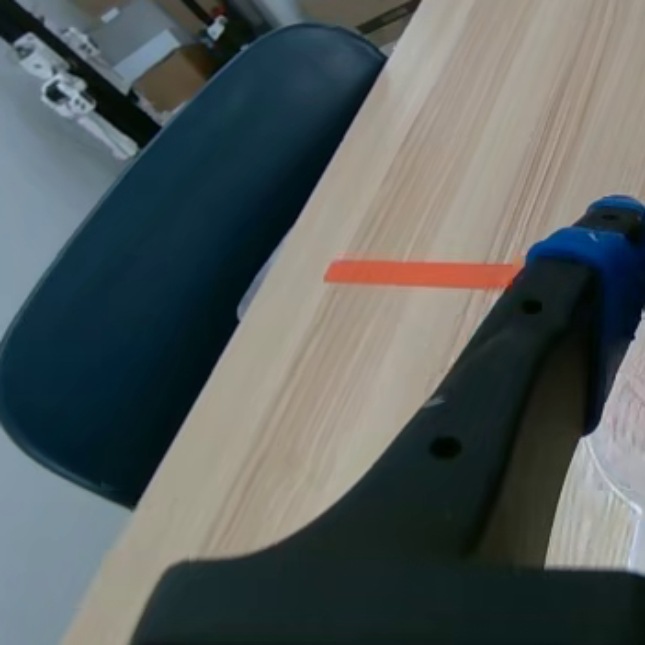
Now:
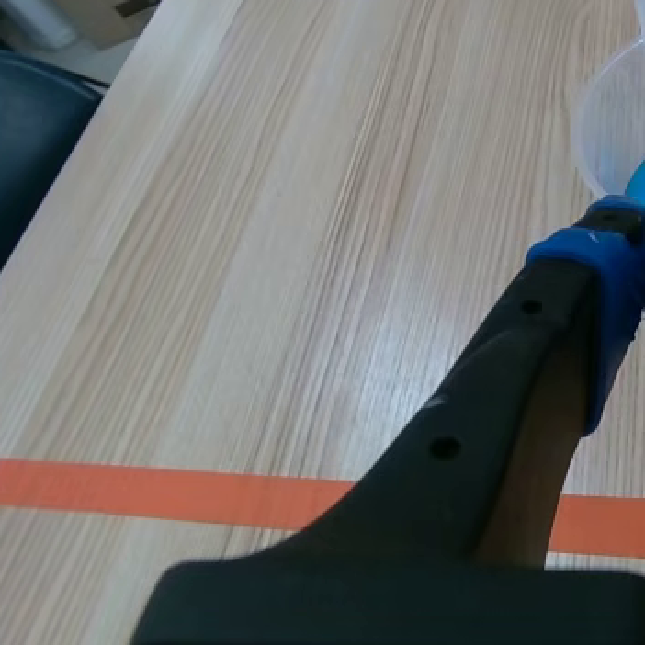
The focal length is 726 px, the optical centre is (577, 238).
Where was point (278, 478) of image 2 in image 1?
[501, 265]
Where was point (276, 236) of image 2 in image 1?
[505, 130]
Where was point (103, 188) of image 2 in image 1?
[393, 108]
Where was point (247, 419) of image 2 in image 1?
[485, 230]
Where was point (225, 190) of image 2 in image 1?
[471, 105]
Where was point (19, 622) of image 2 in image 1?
[356, 332]
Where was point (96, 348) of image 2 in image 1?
[392, 197]
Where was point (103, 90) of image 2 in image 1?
[389, 51]
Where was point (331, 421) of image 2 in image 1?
[537, 230]
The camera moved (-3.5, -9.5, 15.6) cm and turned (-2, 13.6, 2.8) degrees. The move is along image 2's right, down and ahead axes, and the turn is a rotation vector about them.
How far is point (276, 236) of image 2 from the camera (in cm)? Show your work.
Match in image 1: (505, 130)
Lens distortion: small
Without the rotation = (505, 130) rotated by (2, -13.6, -2.8) degrees = (316, 105)
Shift in y = 105 - 236 = -131 px
Pixels from centre = 105 - 238 = -133 px
Depth = (focal length × move down - pixels from centre × move ahead) / shift = (726 × (-9.5) - (-133) × 15.6) / (-131) = (-6897 - (-2074.8)) / (-131) = -4822.2 / (-131) = 36.8 cm
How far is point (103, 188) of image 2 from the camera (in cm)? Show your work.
Match in image 1: (393, 108)
Lens distortion: too large to triangulate
Estimated depth ≈ 41.7 cm
